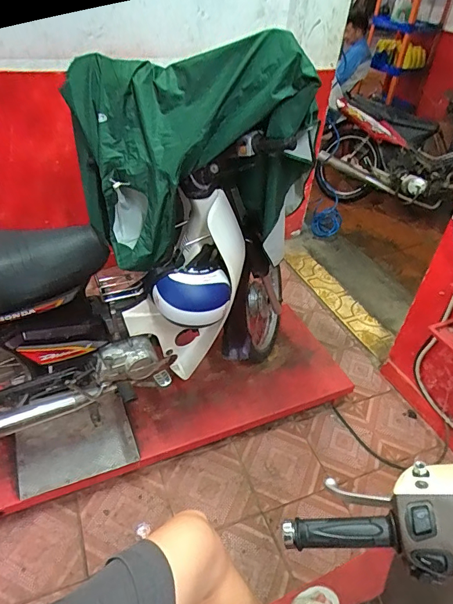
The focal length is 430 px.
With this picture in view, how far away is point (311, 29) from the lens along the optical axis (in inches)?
86.70

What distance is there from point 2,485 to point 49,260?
0.838m

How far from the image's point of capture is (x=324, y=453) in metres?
1.744

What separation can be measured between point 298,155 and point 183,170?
325 mm

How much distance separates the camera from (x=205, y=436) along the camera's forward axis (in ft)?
5.453

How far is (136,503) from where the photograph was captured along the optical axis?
156.9cm

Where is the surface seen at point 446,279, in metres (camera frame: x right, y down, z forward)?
(0.848, -0.086, 1.657)

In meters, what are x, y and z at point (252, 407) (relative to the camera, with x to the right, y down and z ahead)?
(0.108, 0.434, 1.764)

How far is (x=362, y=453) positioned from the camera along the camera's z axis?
177.6cm

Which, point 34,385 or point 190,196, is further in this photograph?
point 34,385

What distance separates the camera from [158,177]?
126.4 cm

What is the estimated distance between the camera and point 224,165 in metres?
1.223

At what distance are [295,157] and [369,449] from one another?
1.251m

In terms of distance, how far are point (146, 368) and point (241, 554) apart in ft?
2.299

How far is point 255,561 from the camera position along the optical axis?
1.423 m

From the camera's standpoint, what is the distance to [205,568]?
0.616 meters

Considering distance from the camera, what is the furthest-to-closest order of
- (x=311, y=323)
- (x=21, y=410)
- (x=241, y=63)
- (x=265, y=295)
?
(x=311, y=323) > (x=265, y=295) > (x=21, y=410) > (x=241, y=63)

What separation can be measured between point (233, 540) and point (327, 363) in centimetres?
83.2

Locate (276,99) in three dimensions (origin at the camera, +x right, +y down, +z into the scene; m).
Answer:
(0.123, -0.499, 1.057)

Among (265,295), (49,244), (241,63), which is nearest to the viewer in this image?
(241,63)

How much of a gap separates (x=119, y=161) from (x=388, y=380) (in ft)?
5.090

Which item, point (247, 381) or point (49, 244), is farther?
point (247, 381)
